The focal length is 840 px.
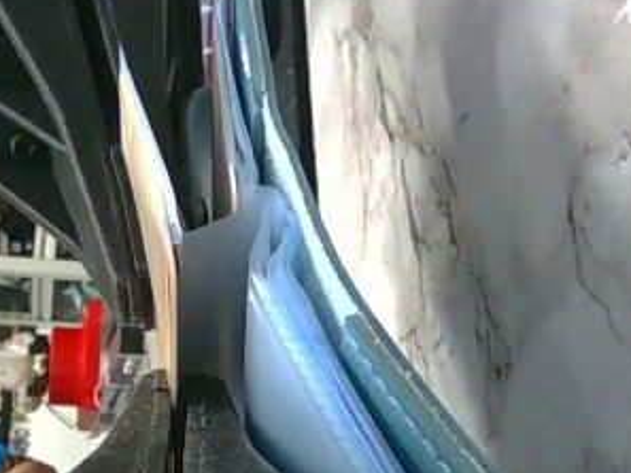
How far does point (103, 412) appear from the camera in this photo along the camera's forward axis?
1.083 metres

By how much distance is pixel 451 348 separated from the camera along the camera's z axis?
0.214 m

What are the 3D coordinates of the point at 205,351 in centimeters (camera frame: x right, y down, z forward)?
(-1.8, 1.9, 13.5)

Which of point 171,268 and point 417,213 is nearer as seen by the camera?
point 171,268

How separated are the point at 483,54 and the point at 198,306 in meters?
0.112

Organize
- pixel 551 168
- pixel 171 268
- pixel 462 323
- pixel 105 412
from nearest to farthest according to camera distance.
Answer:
pixel 171 268
pixel 551 168
pixel 462 323
pixel 105 412

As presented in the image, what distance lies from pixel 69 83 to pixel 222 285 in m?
0.057

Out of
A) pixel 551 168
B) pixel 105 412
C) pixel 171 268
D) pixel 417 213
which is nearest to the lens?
pixel 171 268

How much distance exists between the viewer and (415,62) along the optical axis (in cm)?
25.0

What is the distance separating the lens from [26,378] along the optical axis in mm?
1096

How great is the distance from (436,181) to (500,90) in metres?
0.036

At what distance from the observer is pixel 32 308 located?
2.378m

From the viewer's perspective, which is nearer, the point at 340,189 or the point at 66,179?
the point at 66,179

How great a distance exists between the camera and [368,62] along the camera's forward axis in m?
0.288

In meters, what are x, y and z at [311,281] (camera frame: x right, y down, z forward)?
(-0.001, 0.007, 0.128)

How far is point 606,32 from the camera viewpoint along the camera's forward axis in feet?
0.541

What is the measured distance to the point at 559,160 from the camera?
0.175 meters

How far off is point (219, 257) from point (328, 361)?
25 mm

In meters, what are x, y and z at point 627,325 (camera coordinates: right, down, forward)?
(0.054, 0.016, 0.152)

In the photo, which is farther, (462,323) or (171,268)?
(462,323)

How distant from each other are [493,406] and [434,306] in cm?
4.0

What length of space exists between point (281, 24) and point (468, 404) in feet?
0.840

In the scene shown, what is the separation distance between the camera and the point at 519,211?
189 millimetres
